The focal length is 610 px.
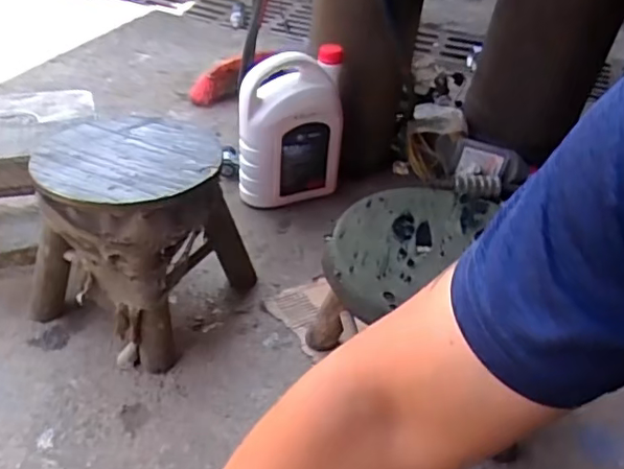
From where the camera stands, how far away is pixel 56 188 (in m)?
0.75

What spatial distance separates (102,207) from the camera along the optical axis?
74.0 centimetres

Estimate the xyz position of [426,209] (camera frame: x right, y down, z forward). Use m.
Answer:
(0.146, -0.032, 0.769)

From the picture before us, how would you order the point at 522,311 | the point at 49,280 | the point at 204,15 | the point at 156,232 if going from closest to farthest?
the point at 522,311
the point at 156,232
the point at 49,280
the point at 204,15

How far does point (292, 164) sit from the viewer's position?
1.18m

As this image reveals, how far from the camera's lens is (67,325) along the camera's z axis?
2.997 ft

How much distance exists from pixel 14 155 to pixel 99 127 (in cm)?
12.9

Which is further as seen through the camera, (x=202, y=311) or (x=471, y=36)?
(x=471, y=36)

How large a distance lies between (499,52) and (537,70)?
0.12 metres

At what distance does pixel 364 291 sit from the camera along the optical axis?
24.86 inches

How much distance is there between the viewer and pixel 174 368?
2.803 ft

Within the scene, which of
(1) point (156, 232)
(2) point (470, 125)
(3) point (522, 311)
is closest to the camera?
(3) point (522, 311)

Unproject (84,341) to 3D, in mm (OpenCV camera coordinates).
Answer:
(-339, 159, 896)

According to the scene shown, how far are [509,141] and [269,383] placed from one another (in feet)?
2.77

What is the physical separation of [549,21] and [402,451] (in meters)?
1.09

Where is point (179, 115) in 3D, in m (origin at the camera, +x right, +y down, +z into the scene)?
(-0.341, -0.305, 1.554)

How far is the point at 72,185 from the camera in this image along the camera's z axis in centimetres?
75.6

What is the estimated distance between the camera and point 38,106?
1.01 meters

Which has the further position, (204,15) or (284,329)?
(204,15)

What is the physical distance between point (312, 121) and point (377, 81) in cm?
25.4

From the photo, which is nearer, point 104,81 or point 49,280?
point 49,280

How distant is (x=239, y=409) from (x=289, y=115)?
0.54 metres

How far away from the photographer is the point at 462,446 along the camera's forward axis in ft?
1.02
